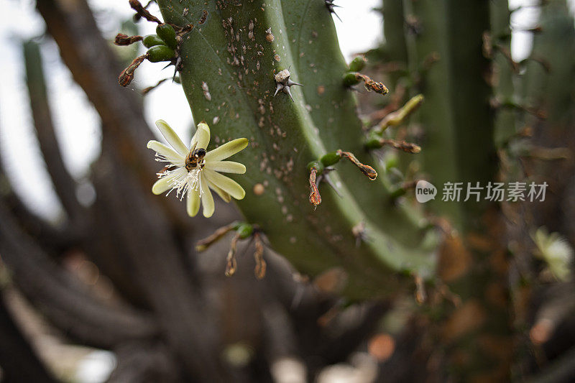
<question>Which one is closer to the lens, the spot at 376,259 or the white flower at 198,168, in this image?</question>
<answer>white flower at 198,168</answer>
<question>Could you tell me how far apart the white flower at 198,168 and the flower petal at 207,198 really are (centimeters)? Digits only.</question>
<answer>1.0</answer>
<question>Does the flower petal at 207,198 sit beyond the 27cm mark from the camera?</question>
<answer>No</answer>
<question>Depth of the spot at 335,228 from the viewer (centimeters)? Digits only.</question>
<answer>17.8</answer>
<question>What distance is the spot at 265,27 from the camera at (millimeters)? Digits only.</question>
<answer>141</answer>
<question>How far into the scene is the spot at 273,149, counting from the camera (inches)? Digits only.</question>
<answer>6.2</answer>
